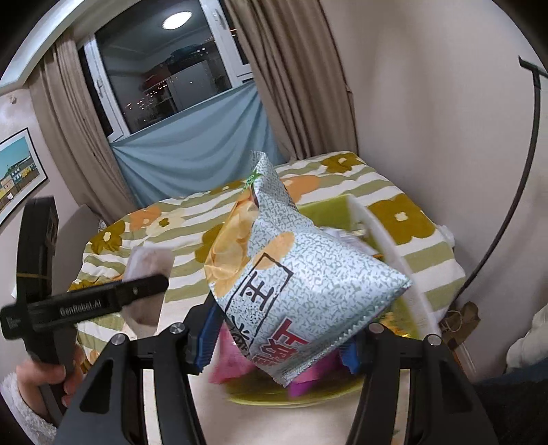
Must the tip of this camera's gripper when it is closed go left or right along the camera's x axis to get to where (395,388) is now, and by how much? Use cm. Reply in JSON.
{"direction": "right", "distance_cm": 3.7}

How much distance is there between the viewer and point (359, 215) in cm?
34.8

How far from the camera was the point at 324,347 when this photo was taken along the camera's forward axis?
0.251 ft

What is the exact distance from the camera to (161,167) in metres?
1.35

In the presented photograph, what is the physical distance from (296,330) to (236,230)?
0.05 metres

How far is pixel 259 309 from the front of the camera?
83mm

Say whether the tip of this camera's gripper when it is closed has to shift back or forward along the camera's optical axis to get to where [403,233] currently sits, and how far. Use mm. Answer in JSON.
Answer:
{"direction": "forward", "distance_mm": 491}

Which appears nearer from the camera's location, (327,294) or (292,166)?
(327,294)

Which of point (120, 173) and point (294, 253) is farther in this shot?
point (120, 173)

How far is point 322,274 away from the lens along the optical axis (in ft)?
0.24

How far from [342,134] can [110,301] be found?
159.4 cm

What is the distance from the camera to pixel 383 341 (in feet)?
0.22

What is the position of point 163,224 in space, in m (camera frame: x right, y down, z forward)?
(-0.645, -0.051, 1.090)

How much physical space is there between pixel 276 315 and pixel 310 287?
0.063 ft

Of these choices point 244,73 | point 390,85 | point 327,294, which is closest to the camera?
point 327,294

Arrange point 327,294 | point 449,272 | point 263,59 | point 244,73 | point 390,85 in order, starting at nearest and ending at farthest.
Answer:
1. point 327,294
2. point 449,272
3. point 390,85
4. point 263,59
5. point 244,73

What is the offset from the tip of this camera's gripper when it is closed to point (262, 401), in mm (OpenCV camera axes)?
(-15, 145, 44)

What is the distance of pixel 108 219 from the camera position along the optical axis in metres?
1.29

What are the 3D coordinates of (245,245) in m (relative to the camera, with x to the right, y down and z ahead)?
(-0.014, 0.006, 0.098)

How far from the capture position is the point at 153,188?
1.42m

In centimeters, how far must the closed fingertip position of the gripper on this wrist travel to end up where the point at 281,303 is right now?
5.2

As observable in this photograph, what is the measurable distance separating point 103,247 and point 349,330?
1412 mm

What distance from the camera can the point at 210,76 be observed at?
3.537 feet

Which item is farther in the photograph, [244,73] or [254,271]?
[244,73]

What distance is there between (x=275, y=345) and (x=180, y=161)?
1566mm

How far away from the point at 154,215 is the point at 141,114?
2.546 feet

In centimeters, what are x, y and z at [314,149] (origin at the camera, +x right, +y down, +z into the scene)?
(29.0, -60.9, 143.1)
